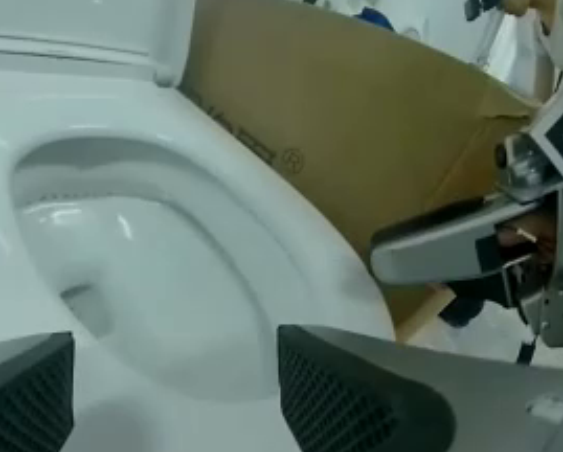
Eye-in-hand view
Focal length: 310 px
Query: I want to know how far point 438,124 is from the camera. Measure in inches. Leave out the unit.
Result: 12.3
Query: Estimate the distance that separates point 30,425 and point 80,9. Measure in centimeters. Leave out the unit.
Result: 46.9
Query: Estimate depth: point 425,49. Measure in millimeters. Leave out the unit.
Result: 301
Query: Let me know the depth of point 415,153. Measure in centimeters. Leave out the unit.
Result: 32.9
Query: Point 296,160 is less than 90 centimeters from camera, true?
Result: Yes.
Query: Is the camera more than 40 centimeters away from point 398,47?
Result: No.
